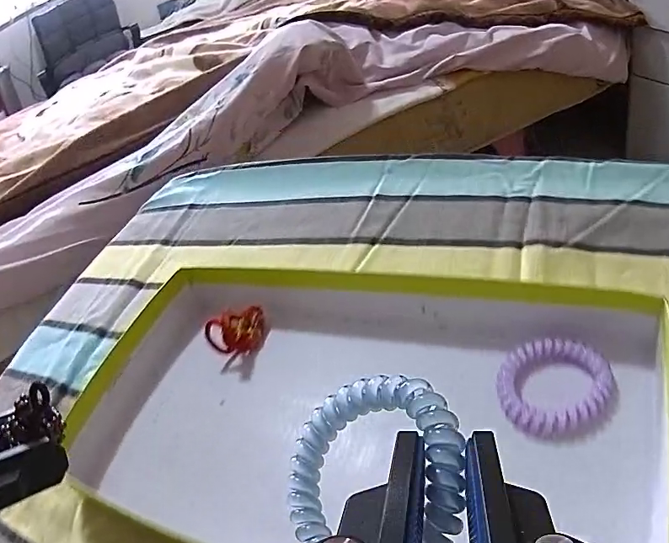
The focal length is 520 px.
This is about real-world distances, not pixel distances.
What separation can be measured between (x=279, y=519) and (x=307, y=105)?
0.778 m

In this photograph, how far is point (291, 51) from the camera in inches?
30.34

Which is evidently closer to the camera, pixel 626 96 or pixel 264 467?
pixel 264 467

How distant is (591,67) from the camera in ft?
3.238

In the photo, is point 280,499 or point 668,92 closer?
point 280,499

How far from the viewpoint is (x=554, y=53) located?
939 mm

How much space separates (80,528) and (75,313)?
19.1 cm

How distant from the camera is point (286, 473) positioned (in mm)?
220

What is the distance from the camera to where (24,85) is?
7.414ft

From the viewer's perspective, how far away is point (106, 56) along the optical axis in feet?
7.421

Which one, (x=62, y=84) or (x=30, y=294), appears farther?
(x=62, y=84)

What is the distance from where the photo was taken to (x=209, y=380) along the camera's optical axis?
0.279 meters

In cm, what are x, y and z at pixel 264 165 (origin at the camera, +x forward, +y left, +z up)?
(46.2, 6.5, 9.6)

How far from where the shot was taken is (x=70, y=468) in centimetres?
23.5

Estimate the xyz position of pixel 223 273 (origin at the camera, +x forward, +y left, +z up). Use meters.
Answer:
(0.309, 0.067, 0.000)

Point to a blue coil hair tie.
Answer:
(358, 427)

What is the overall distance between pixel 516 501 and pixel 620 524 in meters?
0.114

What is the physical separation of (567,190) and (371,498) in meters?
0.301
